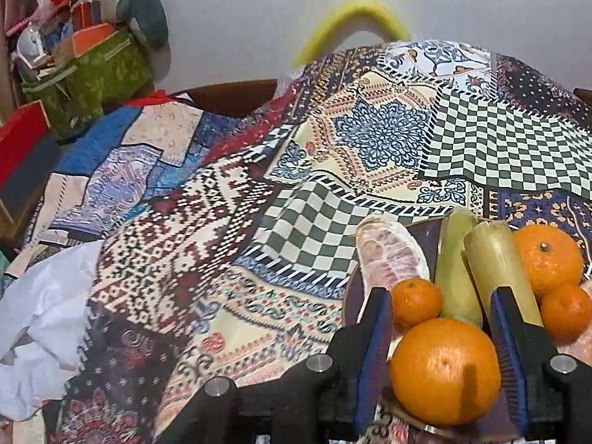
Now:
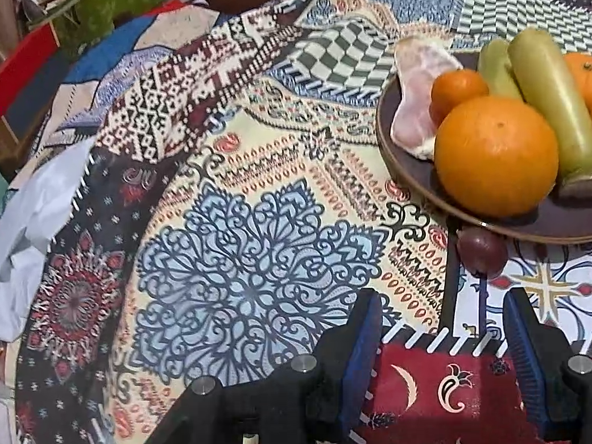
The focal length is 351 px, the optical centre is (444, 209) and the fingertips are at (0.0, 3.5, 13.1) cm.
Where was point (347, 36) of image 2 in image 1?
[313, 202]
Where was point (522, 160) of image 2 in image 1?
[466, 390]
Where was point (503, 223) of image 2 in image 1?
[453, 425]
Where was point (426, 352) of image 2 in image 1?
out of view
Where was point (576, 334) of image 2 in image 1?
out of view
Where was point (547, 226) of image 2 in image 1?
[494, 421]
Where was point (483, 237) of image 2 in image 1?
[435, 442]
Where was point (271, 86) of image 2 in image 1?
[244, 278]
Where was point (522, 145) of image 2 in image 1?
[465, 379]
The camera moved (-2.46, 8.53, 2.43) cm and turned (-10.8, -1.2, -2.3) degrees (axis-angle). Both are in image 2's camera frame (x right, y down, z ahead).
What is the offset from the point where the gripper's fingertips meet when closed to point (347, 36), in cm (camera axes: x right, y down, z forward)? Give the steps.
Match in image 1: (313, 202)
Lens distortion: too large to triangulate
Depth by eye ~ 27.4 cm
Right of the camera ~ -8.6 cm
Down from the camera ~ -15.3 cm
Offset = (right, down, depth) - fingertips = (-8.6, -15.3, 27.4) - (0.0, 3.5, 13.1) = (-8.6, -18.8, 14.3) cm
Between the fingers? no
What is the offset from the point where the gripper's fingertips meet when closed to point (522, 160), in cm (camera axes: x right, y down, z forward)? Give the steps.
Match in image 1: (466, 390)
Lens distortion: too large to triangulate
Depth by eye ~ 15.5 cm
Right of the camera = (x - centre x) * depth / focal length = (522 - 444) * 15.5 / 351 = 3.4 cm
Down from the camera = (y - centre y) * depth / focal length = (160 - 209) * 15.5 / 351 = -2.2 cm
Offset = (right, down, depth) - fingertips = (3.4, -2.2, 15.5) - (0.0, 3.5, 13.1) = (3.4, -5.7, 2.4) cm
Between the fingers? no
